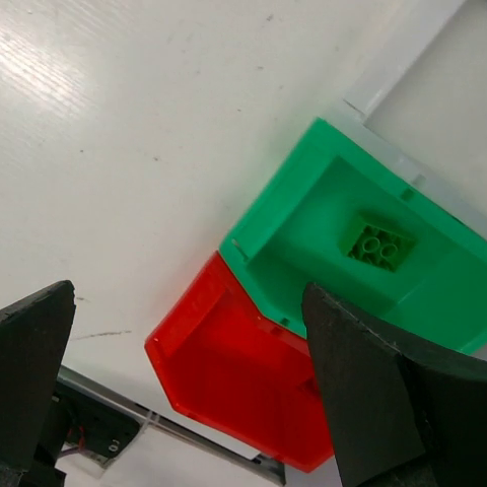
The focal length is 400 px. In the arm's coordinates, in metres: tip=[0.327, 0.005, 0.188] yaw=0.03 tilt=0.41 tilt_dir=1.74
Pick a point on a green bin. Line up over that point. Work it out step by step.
Green bin: pixel (466, 295)
Going straight down, the gripper lands at: (210, 161)
Offset right in the picture: about 0.193 m
Offset up in the picture: about -0.085 m
Picture right, in the arm's axes = (cos(yaw), sin(yaw)) = (cos(0.03), sin(0.03)) = (1.000, 0.030)
Picture up, in the arm's axes = (-sin(yaw), cos(yaw)) = (-0.030, 1.000)
Move = offset right * picture right + offset up * picture up = 0.193 * (1.000, 0.030) + (-0.085) * (-0.030, 1.000) = (0.196, -0.079) m
New position = tip + move = (0.327, 0.005) + (0.196, -0.079) = (0.523, -0.074) m
Distance to move = sqrt(0.196^2 + (-0.079)^2) = 0.211 m
Lined up already (within 0.02 m)? 0.211 >= 0.02, so no
